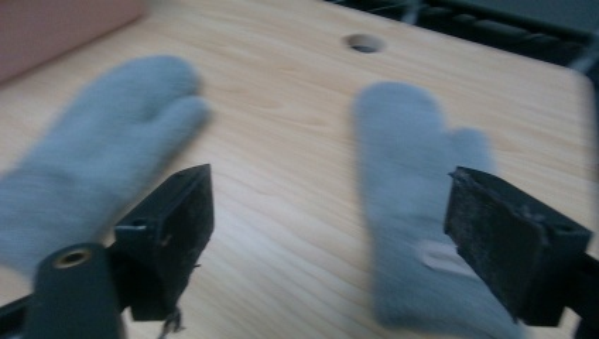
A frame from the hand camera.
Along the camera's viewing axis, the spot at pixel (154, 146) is 23cm out.
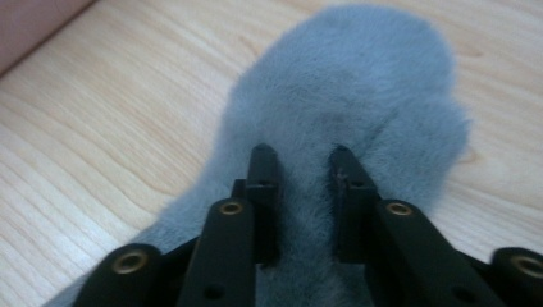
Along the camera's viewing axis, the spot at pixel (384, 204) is 7cm out.
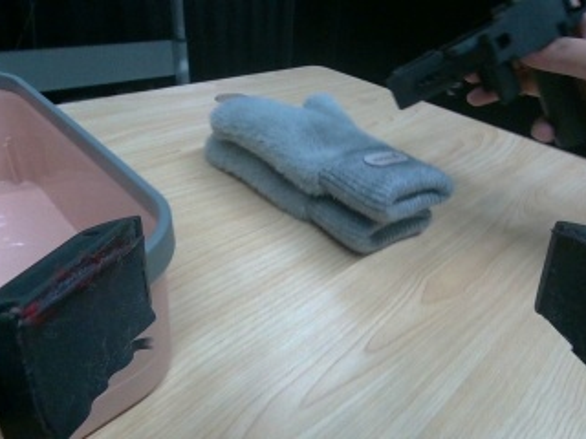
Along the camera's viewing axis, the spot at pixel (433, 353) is 22cm out.
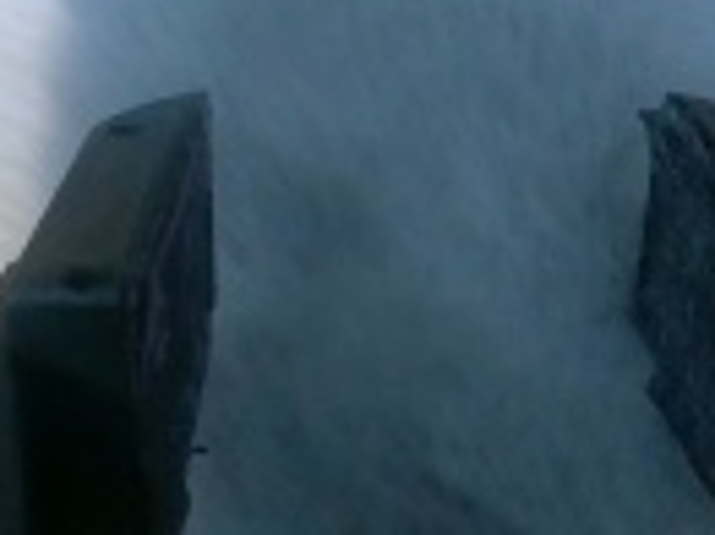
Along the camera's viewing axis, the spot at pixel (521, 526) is 9cm out.
